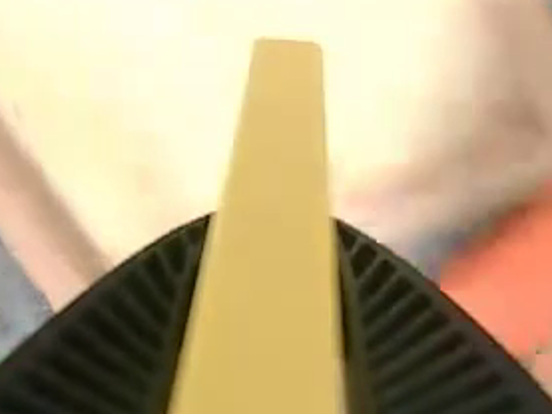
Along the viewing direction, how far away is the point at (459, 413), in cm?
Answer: Around 9.5 centimetres.
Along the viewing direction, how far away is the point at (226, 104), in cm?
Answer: Around 18.1 centimetres.
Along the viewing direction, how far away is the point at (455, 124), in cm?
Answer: Around 17.7 centimetres.
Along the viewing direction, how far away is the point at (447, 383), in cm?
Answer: Around 9.9 centimetres.
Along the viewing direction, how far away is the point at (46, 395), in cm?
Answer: Around 9.6 centimetres.
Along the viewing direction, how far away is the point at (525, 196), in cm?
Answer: Around 18.5 centimetres.
